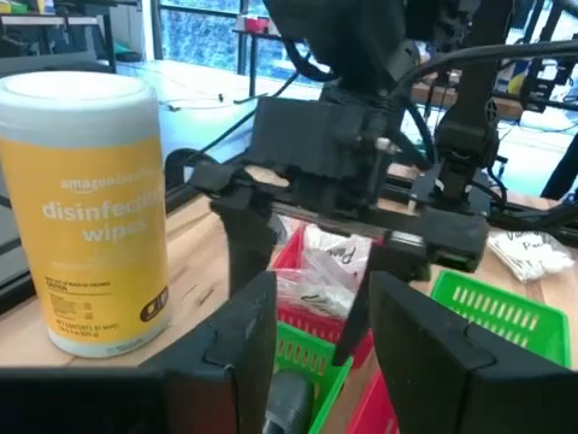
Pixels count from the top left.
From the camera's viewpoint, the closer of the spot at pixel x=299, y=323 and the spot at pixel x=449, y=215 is the spot at pixel x=449, y=215.
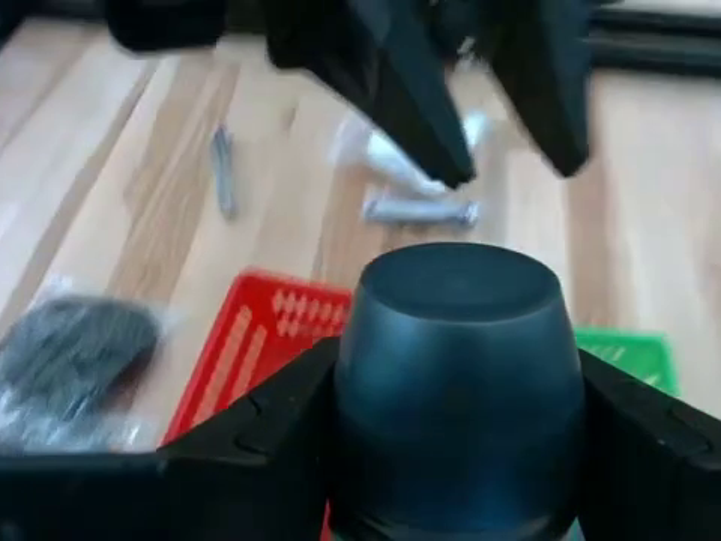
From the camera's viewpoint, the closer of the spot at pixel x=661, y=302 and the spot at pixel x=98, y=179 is the spot at pixel x=661, y=302.
